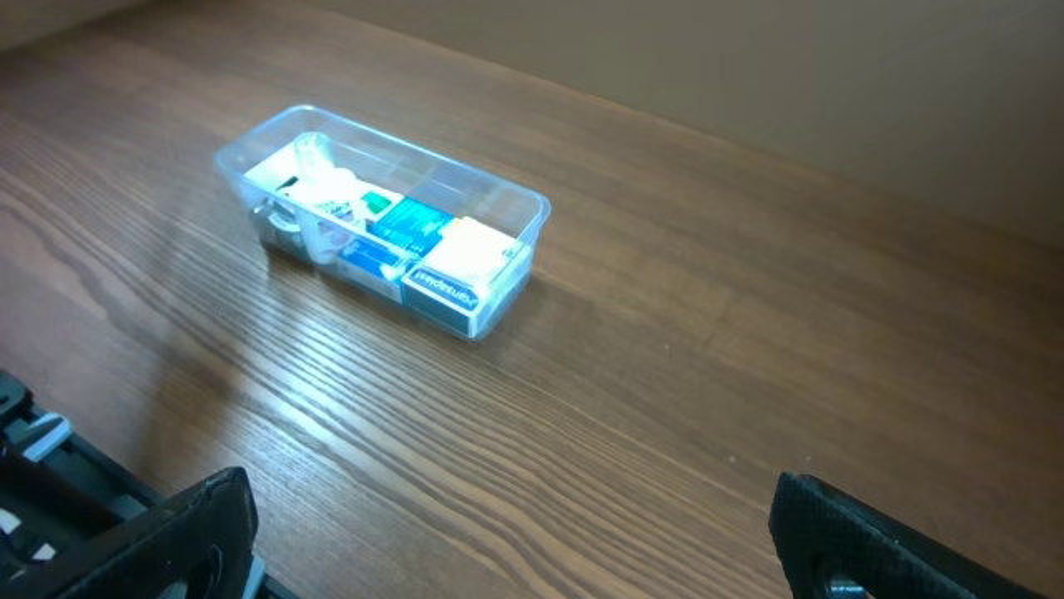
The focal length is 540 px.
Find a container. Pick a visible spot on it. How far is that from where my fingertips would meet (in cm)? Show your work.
Where the fingertips would meet: at (526, 495), depth ~ 9.5 cm
Container: at (416, 225), depth ~ 56.3 cm
Ahead = object depth - fingertip depth = 56.3 - 9.5 = 46.8 cm
Right of the fingertips ~ -11.5 cm
Down from the fingertips ~ -11.0 cm
Straight-line distance = sqrt(ahead**2 + right**2 + down**2) = sqrt(46.8**2 + (-11.5)**2 + (-11.0)**2) = 49.4 cm
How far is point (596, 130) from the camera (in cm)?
76.9
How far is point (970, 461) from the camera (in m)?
0.46
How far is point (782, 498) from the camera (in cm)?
9.4
